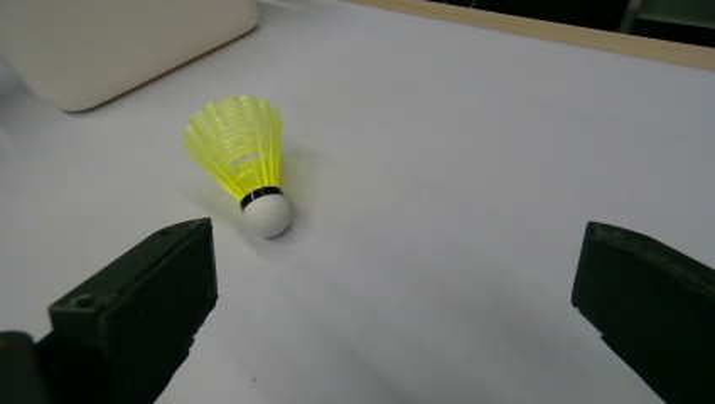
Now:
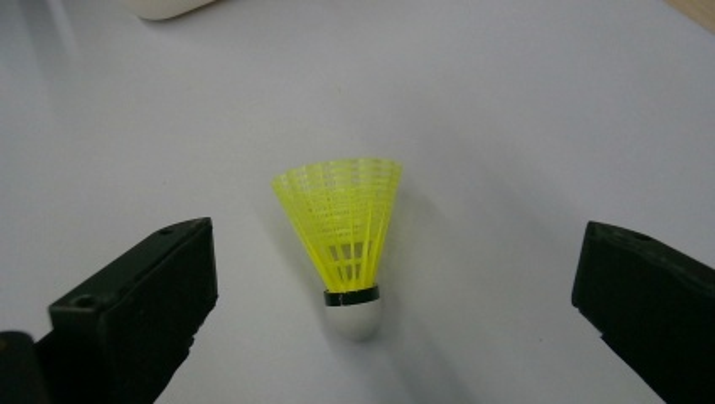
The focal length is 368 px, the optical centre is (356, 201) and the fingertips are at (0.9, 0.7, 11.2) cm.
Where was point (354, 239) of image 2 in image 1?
[250, 152]
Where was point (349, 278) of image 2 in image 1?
[254, 182]
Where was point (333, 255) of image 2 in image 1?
[236, 168]
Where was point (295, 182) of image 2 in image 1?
[197, 124]
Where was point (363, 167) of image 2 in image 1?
[245, 103]
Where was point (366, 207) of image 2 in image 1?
[254, 129]
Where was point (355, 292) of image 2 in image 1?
[260, 190]
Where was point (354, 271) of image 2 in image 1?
[257, 175]
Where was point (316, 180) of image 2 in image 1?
[211, 117]
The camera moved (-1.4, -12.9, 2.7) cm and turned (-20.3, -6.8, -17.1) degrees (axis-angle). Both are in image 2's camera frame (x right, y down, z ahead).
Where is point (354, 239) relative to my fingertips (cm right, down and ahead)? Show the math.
Match in image 1: (250, 152)
Lens distortion: small
Without the rotation = (250, 152) rotated by (20.3, 6.8, 17.1) degrees = (327, -16)
Parallax in y = -16 - 239 = -255 px
Pixels from centre = -16 - 201 = -217 px
Depth = (focal length * move down - pixels from centre * move ahead) / parallax = (368 * (-12.9) - (-217) * 2.7) / (-255) = (-4747.2 - (-585.9)) / (-255) = -4161.3 / (-255) = 16.3 cm
Right of the camera = (x - centre x) * depth / focal length = (354 - 356) * 16.3 / 368 = -0.1 cm
Down from the camera = (y - centre y) * depth / focal length = (239 - 201) * 16.3 / 368 = 1.7 cm
Offset = (right, down, depth) - fingertips = (-0.1, 1.7, 16.3) - (0.9, 0.7, 11.2) = (-1.0, 1.0, 5.1) cm
If I closed now, would that point be between the fingertips? no
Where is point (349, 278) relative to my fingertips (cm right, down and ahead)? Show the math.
Match in image 1: (254, 182)
Lens distortion: small
Without the rotation = (254, 182) rotated by (20.3, 6.8, 17.1) degrees = (323, 21)
Parallax in y = 21 - 278 = -257 px
Pixels from centre = 21 - 201 = -180 px
Depth = (focal length * move down - pixels from centre * move ahead) / parallax = (368 * (-12.9) - (-180) * 2.7) / (-257) = (-4747.2 - (-486)) / (-257) = -4261.2 / (-257) = 16.6 cm
Right of the camera = (x - centre x) * depth / focal length = (349 - 356) * 16.6 / 368 = -0.3 cm
Down from the camera = (y - centre y) * depth / focal length = (278 - 201) * 16.6 / 368 = 3.5 cm
Offset = (right, down, depth) - fingertips = (-0.3, 3.5, 16.6) - (0.9, 0.7, 11.2) = (-1.2, 2.8, 5.4) cm
If I closed now, would that point be between the fingertips? no
